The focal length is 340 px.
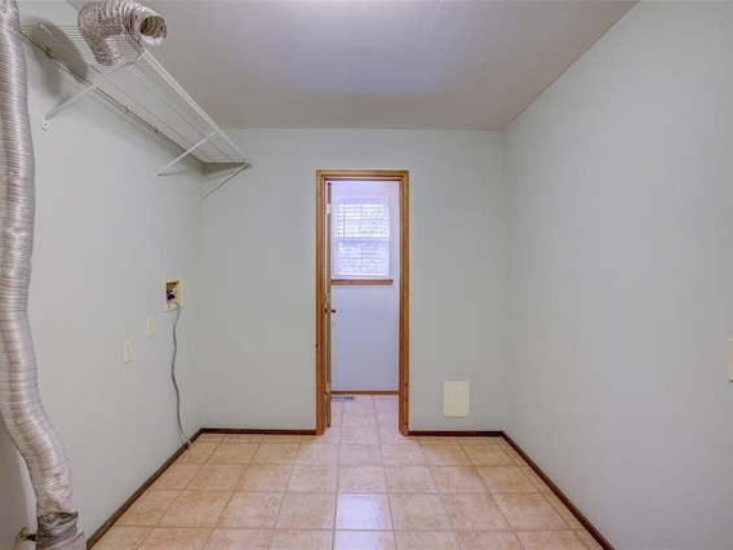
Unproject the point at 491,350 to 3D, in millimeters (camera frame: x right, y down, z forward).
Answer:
(970, 592, 2752)

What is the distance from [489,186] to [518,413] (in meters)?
1.71

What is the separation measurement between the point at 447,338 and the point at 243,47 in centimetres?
229

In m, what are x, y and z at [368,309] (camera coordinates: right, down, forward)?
(0.01, 0.37, 3.72)

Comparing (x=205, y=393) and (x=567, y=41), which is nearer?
(x=567, y=41)

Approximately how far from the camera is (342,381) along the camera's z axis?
3.72 meters

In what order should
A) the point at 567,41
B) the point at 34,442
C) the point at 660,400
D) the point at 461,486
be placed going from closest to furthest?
1. the point at 34,442
2. the point at 660,400
3. the point at 567,41
4. the point at 461,486

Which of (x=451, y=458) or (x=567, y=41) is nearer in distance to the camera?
(x=567, y=41)

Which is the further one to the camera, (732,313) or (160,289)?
(160,289)

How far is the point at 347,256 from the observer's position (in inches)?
149

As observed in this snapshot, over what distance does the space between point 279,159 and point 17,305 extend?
6.40ft

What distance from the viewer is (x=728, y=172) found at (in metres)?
1.12

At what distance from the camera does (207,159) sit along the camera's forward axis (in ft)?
8.29

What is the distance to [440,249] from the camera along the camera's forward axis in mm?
2729

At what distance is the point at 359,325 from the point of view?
12.2 ft

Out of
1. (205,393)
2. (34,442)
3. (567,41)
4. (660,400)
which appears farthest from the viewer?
(205,393)

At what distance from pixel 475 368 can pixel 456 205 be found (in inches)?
50.5

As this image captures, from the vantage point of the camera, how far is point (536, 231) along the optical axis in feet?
7.44

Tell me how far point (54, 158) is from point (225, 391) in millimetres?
1936

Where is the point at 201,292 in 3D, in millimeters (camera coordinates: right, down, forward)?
(-1294, 136, 2643)

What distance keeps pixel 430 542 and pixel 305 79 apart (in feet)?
8.06

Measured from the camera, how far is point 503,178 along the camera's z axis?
274 centimetres

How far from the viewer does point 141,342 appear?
6.22ft
